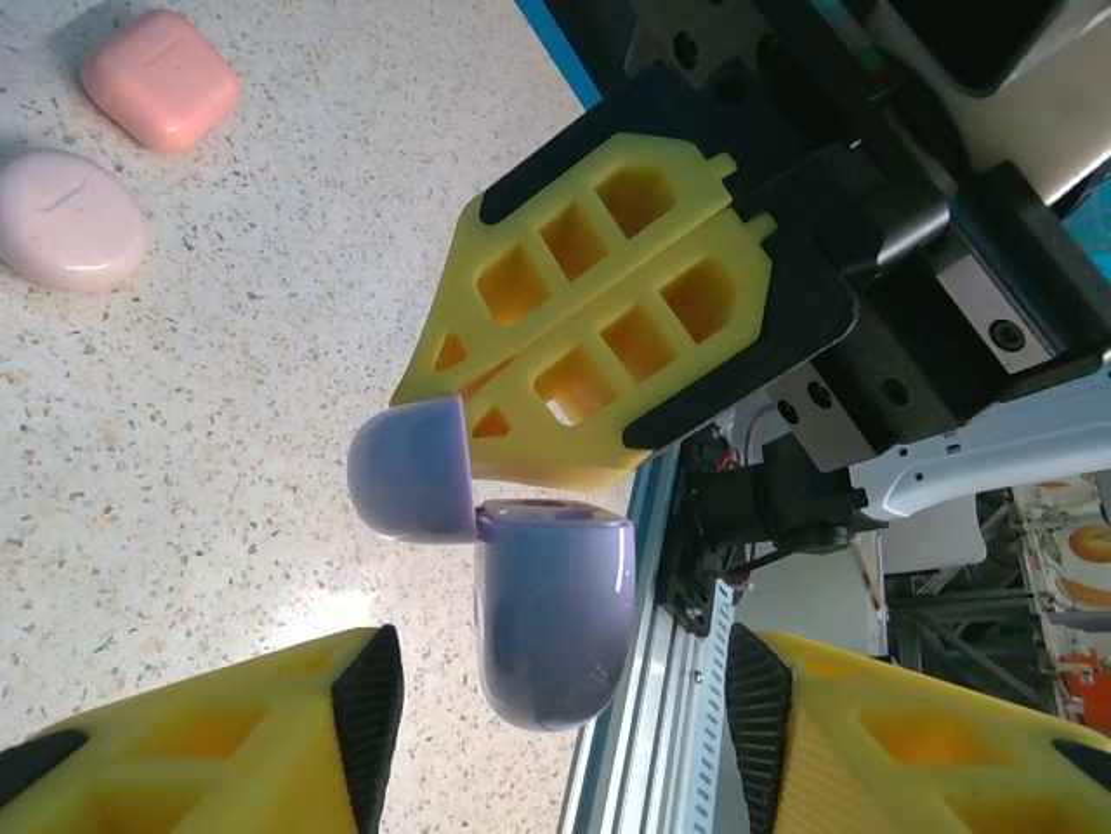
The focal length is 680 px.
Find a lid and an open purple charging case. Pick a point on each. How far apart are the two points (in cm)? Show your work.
Lid: pixel (408, 469), depth ≈ 8.7 cm
Open purple charging case: pixel (547, 600), depth ≈ 8.7 cm
Difference in the image plane ≈ 2.4 cm
Depth difference = 8.7 - 8.7 = 0.0 cm
Total distance = √(difference in the image plane² + depth difference²) = √(2.4² + 0.0²) = 2.4 cm
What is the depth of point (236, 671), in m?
0.075
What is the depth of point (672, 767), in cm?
46.2
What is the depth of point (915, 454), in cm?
43.5
